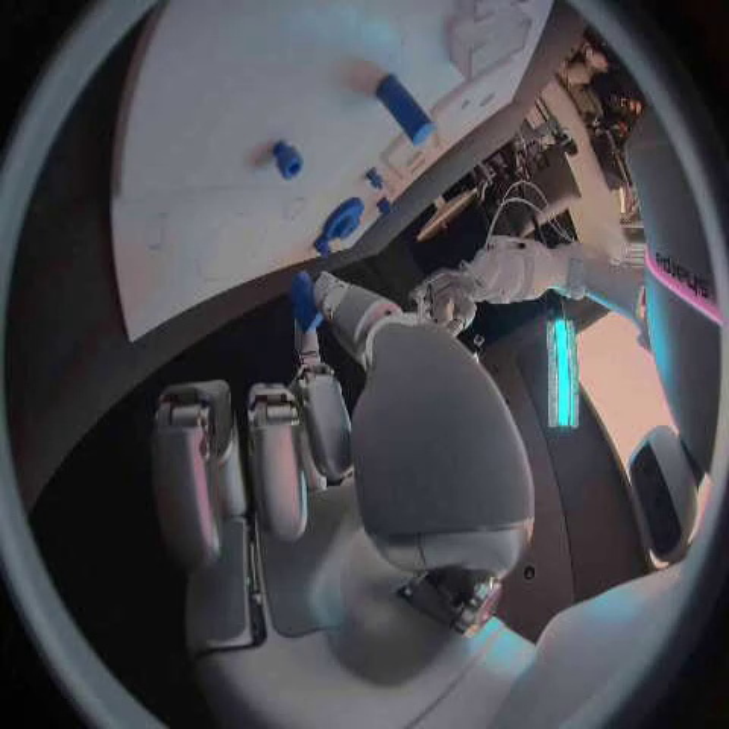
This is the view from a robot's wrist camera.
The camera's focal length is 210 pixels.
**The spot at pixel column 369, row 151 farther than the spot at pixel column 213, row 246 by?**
About 1.3 inches further away.

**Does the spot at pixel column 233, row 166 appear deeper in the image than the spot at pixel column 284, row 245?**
no

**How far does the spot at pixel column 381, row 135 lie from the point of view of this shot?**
Around 5.5 inches.

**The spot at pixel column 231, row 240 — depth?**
It's about 5.1 inches away.

